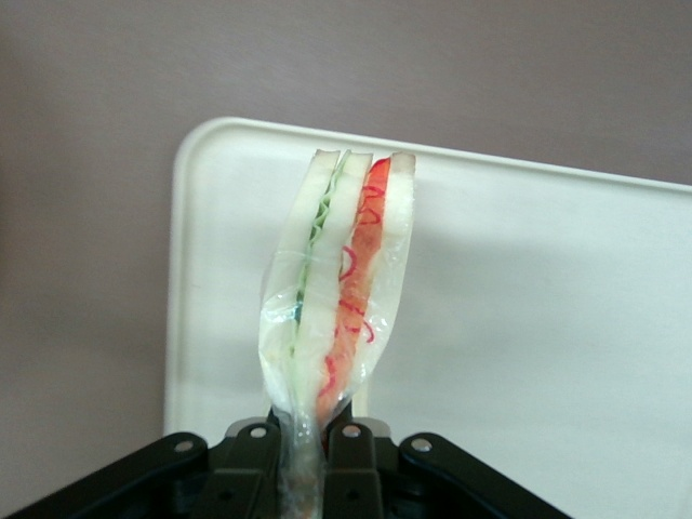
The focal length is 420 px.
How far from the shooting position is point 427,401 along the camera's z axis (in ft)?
0.920

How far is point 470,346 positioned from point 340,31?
0.203 metres

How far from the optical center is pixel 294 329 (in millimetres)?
149

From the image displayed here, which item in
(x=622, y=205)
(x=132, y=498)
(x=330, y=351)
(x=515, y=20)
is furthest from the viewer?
(x=622, y=205)

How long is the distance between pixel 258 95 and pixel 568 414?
0.283m

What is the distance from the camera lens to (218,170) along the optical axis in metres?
0.247

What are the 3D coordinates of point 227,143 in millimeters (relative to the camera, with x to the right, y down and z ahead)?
(-71, -71, 243)

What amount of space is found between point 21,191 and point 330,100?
19.6 cm

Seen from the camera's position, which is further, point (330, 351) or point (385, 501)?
point (330, 351)

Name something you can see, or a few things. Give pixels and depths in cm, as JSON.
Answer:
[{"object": "cream tray", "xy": [540, 324], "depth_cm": 26.5}, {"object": "sandwich", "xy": [341, 292], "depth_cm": 15.5}]

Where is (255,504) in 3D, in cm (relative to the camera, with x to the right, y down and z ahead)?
(-1.9, 4.9, 8.5)

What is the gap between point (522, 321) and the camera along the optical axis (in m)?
0.265

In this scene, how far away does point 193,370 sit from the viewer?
27.8 centimetres

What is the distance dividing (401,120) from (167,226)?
15.5 cm

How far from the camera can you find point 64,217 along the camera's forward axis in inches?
10.13

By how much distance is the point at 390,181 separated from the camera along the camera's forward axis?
0.182 m

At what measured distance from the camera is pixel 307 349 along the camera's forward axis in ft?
0.477

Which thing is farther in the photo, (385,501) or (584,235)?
(584,235)
